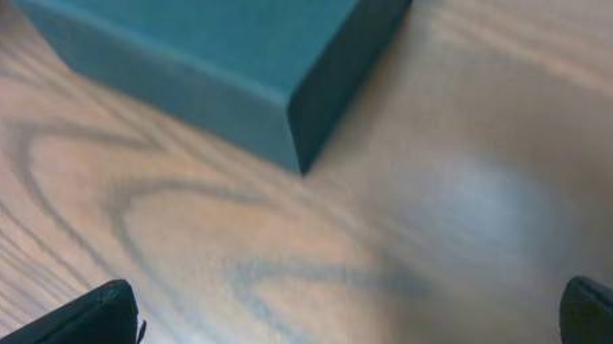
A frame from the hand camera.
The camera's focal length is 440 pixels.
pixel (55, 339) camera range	3.0 inches
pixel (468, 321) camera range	9.1 inches
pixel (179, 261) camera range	10.5 inches
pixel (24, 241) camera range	11.2 inches
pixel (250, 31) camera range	9.1 inches
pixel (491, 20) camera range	12.9 inches
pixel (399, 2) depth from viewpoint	12.2 inches
